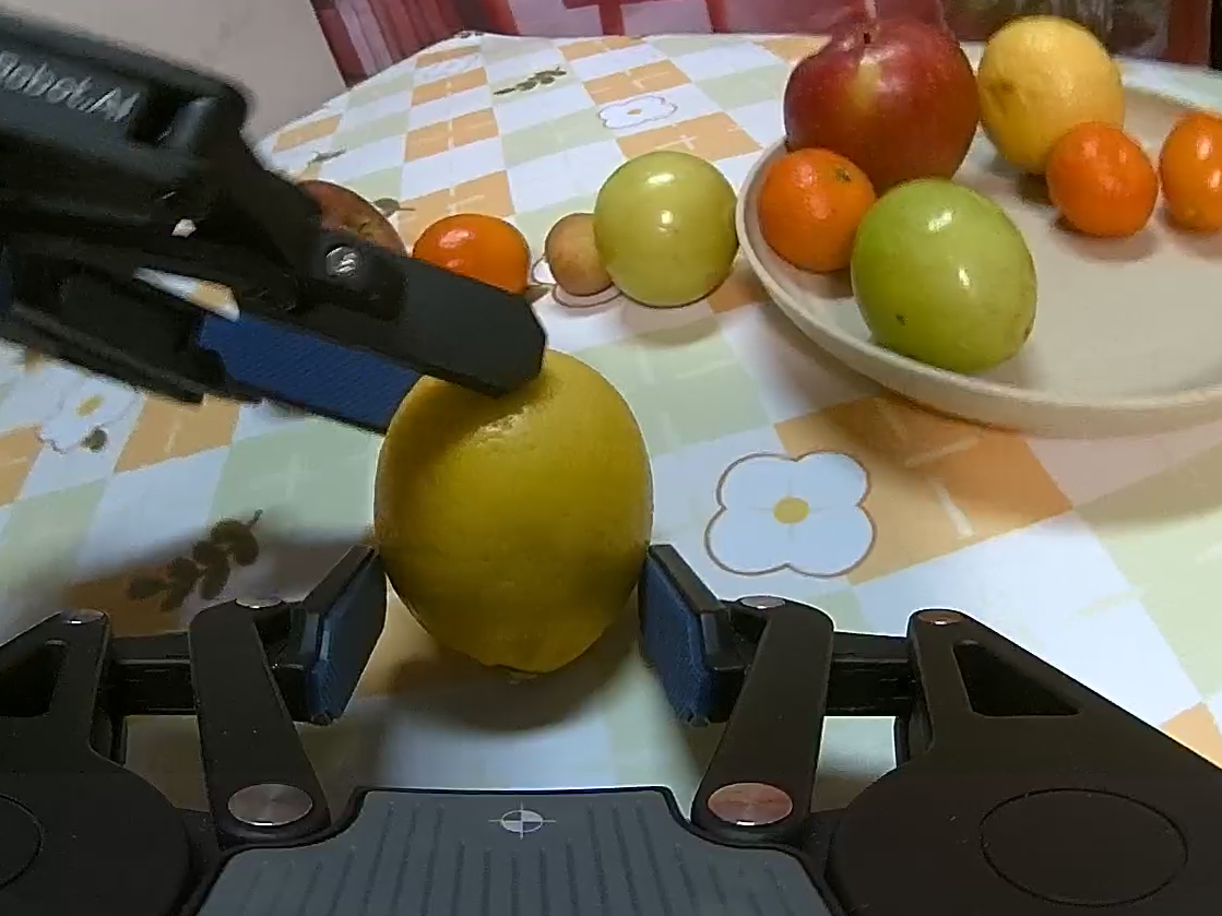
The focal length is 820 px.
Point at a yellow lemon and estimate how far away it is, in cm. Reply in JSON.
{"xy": [515, 506], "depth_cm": 12.0}
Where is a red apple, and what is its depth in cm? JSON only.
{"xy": [886, 96], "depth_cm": 21.5}
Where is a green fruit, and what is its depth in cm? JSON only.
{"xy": [940, 264], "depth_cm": 15.9}
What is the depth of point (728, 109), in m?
0.37
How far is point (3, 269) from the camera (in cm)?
13.5
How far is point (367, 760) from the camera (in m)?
0.16
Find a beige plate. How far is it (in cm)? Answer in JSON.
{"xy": [1164, 328], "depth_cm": 16.6}
